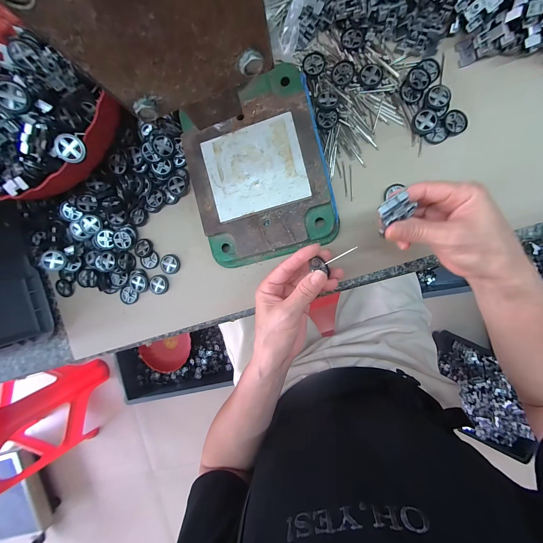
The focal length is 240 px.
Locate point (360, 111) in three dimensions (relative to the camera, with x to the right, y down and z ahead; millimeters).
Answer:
(108, -194, 296)

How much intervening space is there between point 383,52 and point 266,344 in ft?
1.192

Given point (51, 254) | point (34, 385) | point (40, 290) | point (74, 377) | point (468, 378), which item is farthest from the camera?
point (34, 385)

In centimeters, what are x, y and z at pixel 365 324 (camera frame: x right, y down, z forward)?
(17.4, 9.7, 45.0)

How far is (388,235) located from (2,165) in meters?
0.404

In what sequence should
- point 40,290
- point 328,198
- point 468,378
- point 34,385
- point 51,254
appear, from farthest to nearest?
point 34,385 → point 468,378 → point 40,290 → point 51,254 → point 328,198

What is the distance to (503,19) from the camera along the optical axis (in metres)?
0.253

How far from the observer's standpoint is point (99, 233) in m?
0.336

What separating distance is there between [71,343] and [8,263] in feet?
0.461

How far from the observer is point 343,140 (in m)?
0.302

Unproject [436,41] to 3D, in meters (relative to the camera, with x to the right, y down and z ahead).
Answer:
(0.189, -0.263, 0.279)

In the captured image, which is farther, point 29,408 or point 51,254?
point 29,408

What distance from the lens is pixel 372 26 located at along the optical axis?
0.934ft

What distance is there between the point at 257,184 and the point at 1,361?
49.5 cm

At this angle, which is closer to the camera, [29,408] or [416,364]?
[416,364]

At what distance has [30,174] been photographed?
0.261 meters

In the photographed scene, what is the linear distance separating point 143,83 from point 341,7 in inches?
12.10

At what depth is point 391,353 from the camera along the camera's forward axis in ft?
1.317

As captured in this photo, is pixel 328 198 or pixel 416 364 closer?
pixel 328 198

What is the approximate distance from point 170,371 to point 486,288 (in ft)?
3.694

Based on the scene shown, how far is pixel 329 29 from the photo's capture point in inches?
11.72

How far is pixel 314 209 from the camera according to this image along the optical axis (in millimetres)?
285

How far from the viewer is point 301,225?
0.277 meters
